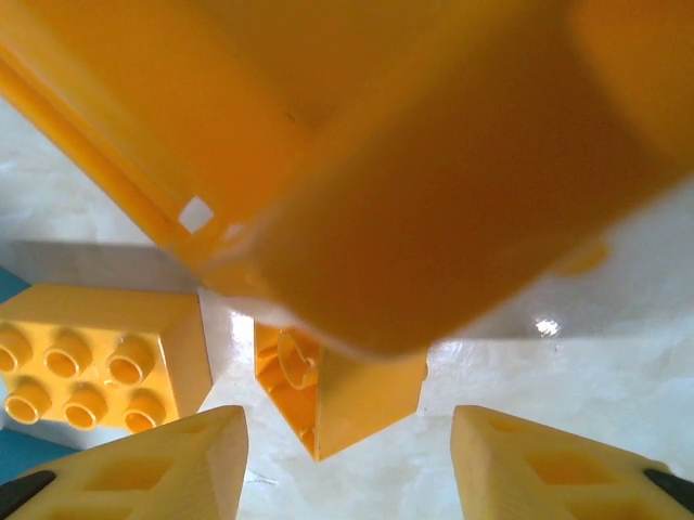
1. What's the distance to the orange six-stud brick located at <99, 363> from the camera position? Roughly is fine.
around 0.10 metres
2. Tell me whether the small orange brick located at <347, 395> is closer to the camera than the surface at <165, 283>.
yes
3. What distance separates the surface at <67, 381> from the camera? Roughly is fine.
around 0.11 metres
